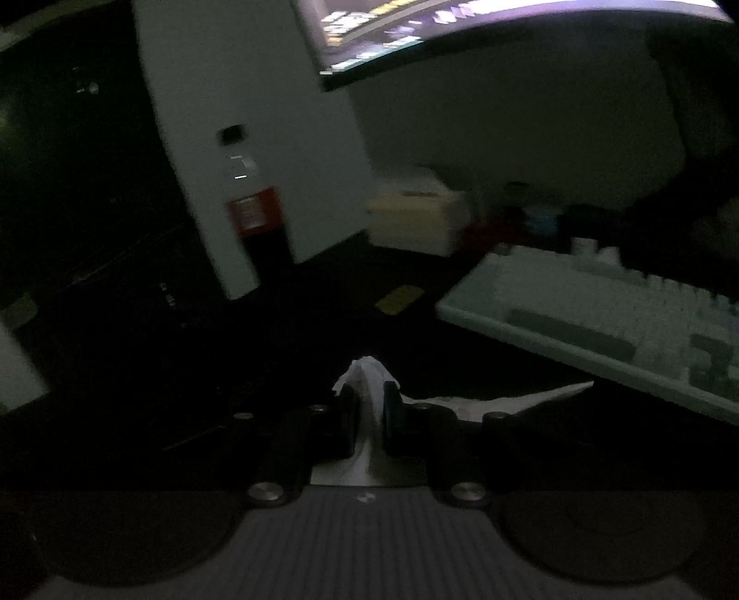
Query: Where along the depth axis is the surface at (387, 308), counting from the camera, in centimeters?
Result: 37.6 centimeters.
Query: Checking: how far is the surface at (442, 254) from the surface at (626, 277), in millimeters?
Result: I get 247 millimeters.
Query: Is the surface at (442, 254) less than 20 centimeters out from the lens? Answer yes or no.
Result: No.
